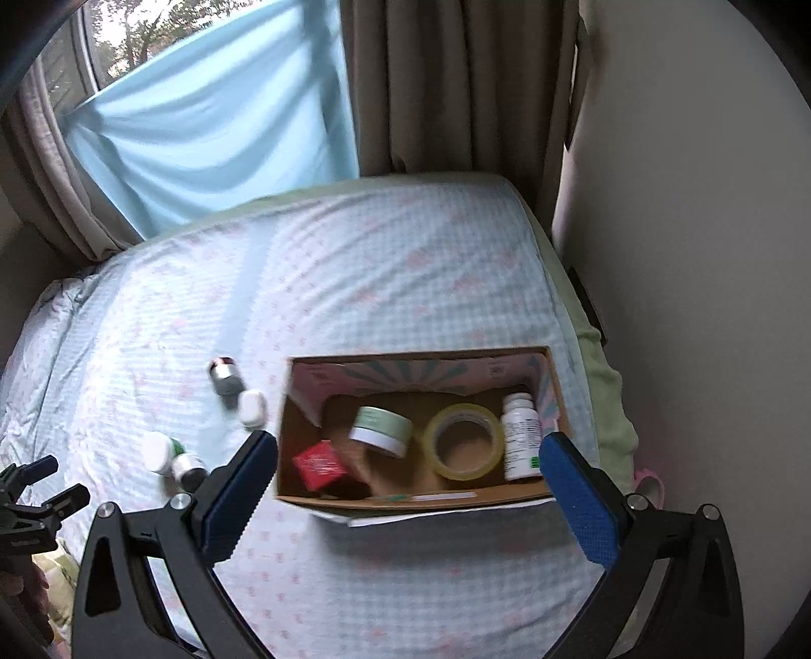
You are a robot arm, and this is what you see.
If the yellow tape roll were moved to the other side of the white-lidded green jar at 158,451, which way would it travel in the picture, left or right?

left

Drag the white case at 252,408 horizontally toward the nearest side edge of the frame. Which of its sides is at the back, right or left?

right

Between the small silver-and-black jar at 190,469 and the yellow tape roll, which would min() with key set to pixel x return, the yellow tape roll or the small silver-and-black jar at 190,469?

the small silver-and-black jar

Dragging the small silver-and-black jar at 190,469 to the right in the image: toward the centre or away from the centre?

toward the centre

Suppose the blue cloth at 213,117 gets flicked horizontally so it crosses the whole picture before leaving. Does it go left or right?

right

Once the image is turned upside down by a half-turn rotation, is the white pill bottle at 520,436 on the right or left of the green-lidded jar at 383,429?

left

